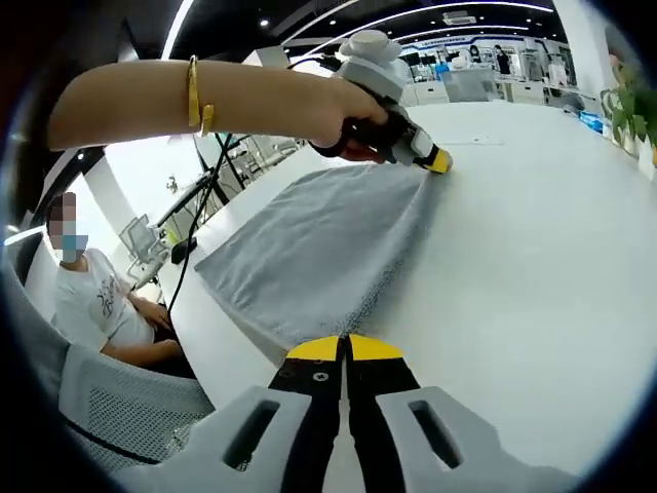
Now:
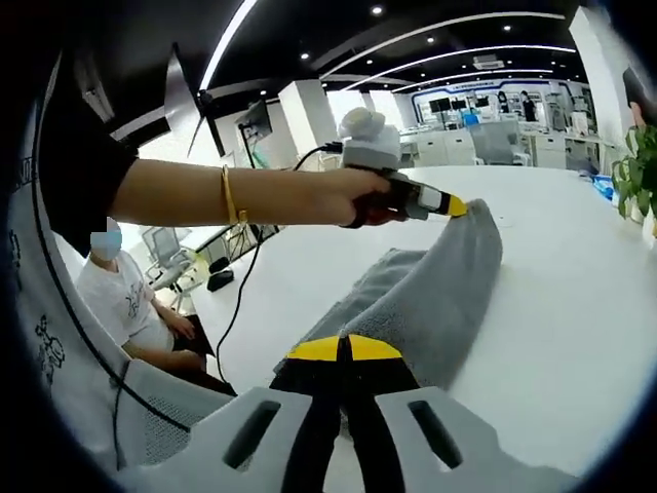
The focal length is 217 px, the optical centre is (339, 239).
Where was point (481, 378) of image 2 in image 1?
[519, 314]
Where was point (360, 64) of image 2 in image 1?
[323, 25]
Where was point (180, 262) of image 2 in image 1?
[159, 253]
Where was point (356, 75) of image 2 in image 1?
[319, 38]
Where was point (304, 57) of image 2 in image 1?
[263, 23]
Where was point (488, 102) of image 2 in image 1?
[459, 56]
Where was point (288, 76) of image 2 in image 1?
[249, 46]
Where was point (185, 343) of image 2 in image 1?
[166, 333]
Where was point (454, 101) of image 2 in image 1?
[423, 56]
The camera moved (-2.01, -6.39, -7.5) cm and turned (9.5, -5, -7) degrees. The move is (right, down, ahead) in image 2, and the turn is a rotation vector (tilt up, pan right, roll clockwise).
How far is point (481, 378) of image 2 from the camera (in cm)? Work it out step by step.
Match in image 1: (519, 314)
Lens distortion: too large to triangulate
Estimated depth: about 17.0 cm
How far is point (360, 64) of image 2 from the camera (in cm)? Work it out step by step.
Match in image 1: (323, 25)
Lens distortion: too large to triangulate
Estimated depth: about 414.1 cm
